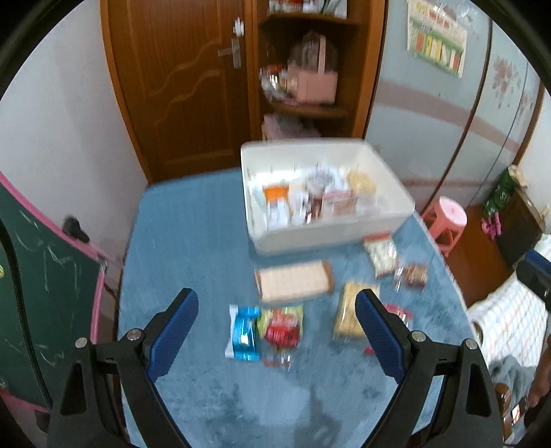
1. How wide do my fingers need to spread to hold the flat wafer pack seen at (295, 280) in centimetres? Leave out the unit.
6.3
2. Give the 3D distance separating the flat wafer pack seen at (295, 280) and the white bin seen at (330, 234). (Unit: centimetres) Leave out the unit.
9.7
3. how long is the flat wafer pack seen at (295, 280) actually, not in the image
(Unit: centimetres) Leave out the unit.
12.4
4. Tell which is farther away: the table seen at (192, 248) or the flat wafer pack seen at (295, 280).
table
